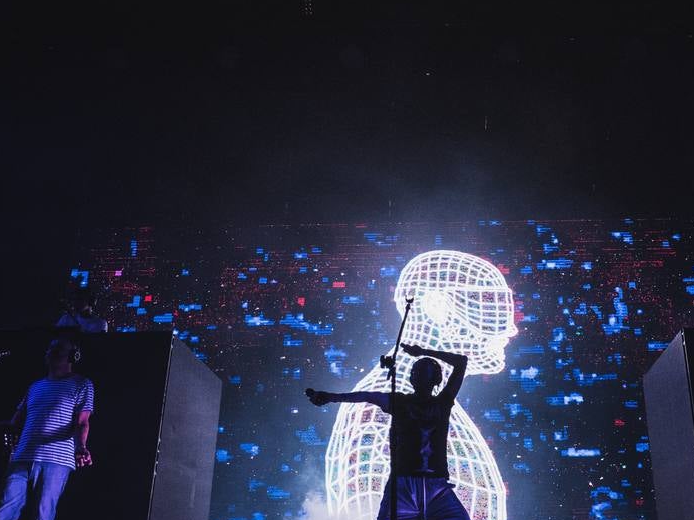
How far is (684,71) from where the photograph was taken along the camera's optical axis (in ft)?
23.7

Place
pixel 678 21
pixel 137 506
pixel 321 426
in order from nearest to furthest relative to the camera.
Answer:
1. pixel 137 506
2. pixel 678 21
3. pixel 321 426

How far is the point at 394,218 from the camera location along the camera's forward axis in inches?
366

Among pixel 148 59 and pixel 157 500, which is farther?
pixel 148 59

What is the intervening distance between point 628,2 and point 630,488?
17.7 ft

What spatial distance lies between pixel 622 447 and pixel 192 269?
6.13 metres

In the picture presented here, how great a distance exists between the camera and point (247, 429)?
8.20 meters

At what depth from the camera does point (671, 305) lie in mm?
8464

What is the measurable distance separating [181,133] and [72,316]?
3539 mm

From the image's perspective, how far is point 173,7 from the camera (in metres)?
6.99

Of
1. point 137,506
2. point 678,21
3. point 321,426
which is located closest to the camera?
point 137,506

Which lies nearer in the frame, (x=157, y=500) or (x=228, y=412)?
(x=157, y=500)

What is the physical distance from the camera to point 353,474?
7268mm

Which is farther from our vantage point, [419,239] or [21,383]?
[419,239]

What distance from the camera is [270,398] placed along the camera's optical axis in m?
8.38

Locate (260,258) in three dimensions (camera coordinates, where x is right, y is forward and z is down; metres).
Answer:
(-1.16, 9.36, 0.01)

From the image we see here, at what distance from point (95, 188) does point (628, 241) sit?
7.06m

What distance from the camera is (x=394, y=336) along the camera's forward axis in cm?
858

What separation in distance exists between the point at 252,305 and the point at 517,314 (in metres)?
3.56

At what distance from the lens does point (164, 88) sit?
794 cm

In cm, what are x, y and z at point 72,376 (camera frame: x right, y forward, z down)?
(-189, 476, 83)

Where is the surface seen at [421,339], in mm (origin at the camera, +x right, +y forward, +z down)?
(845, 7300, 906)

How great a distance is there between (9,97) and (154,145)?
1.67 m
